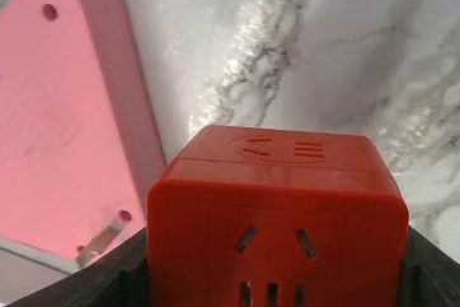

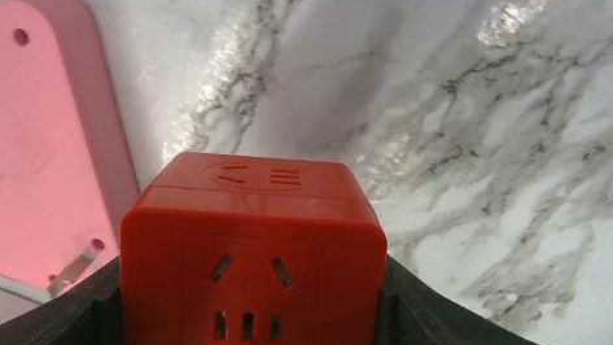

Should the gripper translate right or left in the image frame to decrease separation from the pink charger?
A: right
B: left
B
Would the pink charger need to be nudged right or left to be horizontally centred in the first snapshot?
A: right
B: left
A
